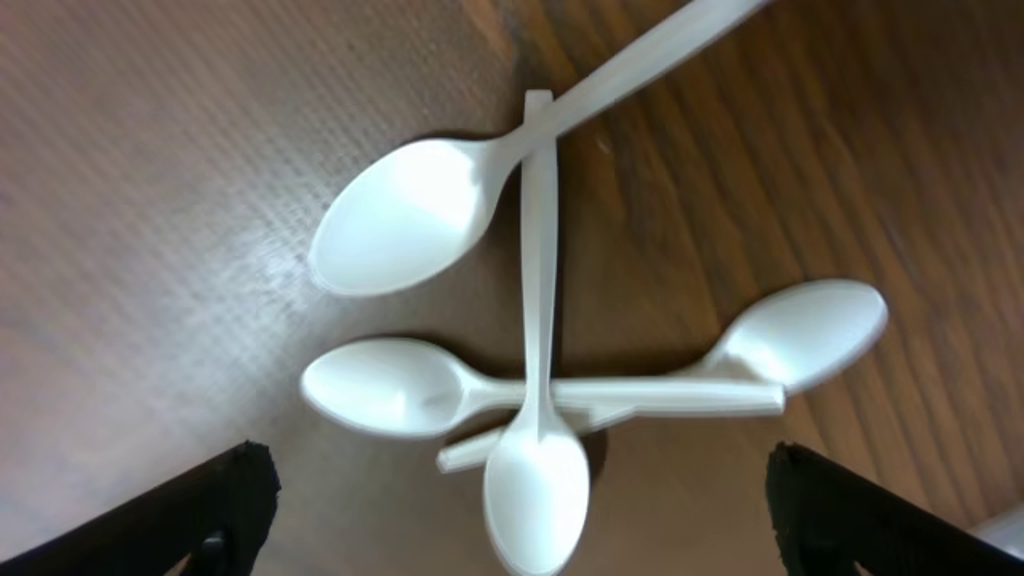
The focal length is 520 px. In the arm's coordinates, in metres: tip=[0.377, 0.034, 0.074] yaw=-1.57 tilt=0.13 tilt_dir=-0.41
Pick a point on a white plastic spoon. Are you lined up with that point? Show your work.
White plastic spoon: pixel (535, 469)
Spot straight below the gripper: (499, 302)
Gap right in the image ≈ 0.012 m
Gap up in the image ≈ -0.058 m
Image right, in the arm's axes = (cos(yaw), sin(yaw)) = (cos(-1.57), sin(-1.57)) = (0.001, -1.000)
Image up, in the arm's axes = (-sin(yaw), cos(yaw)) = (1.000, 0.001)
Move = gap right × image right + gap up × image up = 0.012 × (0.001, -1.000) + (-0.058) × (1.000, 0.001) = (-0.058, -0.012) m
Goal = tip + move = (0.377, 0.034) + (-0.058, -0.012) = (0.319, 0.022) m
Length of the move = √((-0.058)² + (-0.012)²) = 0.059 m
Lined up (within 0.02 m)? 0.059 ≥ 0.02, so no
